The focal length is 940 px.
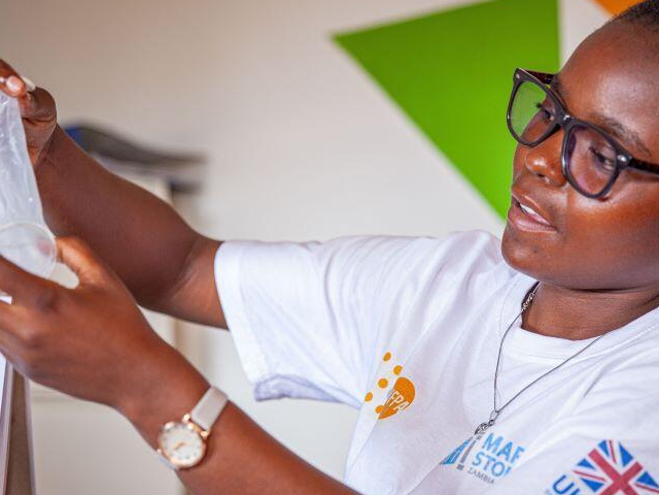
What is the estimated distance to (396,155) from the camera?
87.5 inches

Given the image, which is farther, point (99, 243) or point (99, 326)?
point (99, 243)

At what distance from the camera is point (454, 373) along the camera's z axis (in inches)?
42.5

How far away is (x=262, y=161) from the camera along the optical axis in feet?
7.90

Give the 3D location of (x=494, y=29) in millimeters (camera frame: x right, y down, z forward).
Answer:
(367, -483, 2087)

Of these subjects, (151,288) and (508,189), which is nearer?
(151,288)

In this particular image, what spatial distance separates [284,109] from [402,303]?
4.34 ft

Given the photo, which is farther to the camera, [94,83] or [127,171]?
[94,83]

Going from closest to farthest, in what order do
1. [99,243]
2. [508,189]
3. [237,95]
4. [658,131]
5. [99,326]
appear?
[99,326], [658,131], [99,243], [508,189], [237,95]

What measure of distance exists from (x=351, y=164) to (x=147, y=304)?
3.74 ft

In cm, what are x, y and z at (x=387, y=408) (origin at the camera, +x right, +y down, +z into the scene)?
(7, 18, 107)

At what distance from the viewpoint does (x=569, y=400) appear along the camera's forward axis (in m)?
0.94

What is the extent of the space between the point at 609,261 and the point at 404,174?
1.26 meters

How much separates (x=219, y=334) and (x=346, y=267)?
4.17 ft

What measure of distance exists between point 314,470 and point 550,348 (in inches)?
14.8

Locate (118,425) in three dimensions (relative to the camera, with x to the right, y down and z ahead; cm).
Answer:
(-50, 43, 227)

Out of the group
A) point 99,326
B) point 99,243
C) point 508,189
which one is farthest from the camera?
point 508,189

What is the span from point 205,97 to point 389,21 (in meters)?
0.56

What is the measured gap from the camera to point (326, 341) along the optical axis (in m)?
1.18

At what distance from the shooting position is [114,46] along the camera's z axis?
266cm

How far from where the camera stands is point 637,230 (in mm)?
960

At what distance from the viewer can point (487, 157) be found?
6.87 ft

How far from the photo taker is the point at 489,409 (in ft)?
3.40
